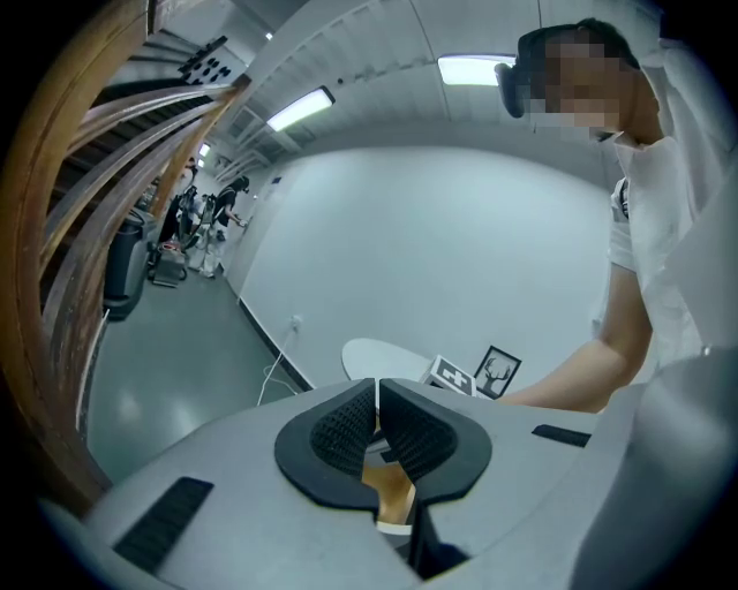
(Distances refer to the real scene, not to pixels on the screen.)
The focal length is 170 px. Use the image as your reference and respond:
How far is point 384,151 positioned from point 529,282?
152.5 centimetres

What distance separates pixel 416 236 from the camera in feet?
3.347

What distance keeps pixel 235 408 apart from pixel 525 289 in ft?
5.532

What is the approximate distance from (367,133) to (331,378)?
7.759 feet

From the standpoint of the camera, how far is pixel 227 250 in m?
2.558

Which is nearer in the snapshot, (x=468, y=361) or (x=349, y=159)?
(x=468, y=361)

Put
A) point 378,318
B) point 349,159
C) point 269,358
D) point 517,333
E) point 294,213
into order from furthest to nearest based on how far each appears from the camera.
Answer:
point 294,213
point 349,159
point 269,358
point 378,318
point 517,333

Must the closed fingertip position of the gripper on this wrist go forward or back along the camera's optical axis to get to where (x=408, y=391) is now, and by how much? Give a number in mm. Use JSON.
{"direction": "back", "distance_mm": 20}

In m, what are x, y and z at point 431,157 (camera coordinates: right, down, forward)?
(0.433, -1.032, 1.082)

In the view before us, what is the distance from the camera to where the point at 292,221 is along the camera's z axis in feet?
5.461

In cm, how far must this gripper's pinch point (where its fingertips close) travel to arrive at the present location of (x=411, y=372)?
50.2

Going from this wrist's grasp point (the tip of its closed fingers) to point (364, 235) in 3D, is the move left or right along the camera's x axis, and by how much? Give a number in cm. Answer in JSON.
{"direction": "left", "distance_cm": 7.3}

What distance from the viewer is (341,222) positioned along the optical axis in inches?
52.04

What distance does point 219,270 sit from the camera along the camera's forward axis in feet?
8.261

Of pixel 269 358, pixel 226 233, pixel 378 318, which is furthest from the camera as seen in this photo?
pixel 226 233

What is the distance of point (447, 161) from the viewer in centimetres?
101.7

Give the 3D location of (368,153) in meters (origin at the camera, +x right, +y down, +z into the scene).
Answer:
(-0.055, -1.328, 1.389)

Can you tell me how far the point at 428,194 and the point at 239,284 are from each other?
96.15 inches

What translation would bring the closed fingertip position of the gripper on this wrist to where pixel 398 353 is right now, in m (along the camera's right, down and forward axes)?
(0.092, 0.194, 0.591)

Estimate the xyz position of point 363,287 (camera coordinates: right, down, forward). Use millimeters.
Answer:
(-67, -41, 1118)

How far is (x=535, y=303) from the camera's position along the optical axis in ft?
2.206

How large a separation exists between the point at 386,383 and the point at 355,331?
101.0 cm

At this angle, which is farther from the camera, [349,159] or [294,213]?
[294,213]

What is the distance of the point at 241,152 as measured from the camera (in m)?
2.436

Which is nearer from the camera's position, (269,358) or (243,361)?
(243,361)

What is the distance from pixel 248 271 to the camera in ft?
6.337

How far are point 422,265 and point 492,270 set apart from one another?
0.380m
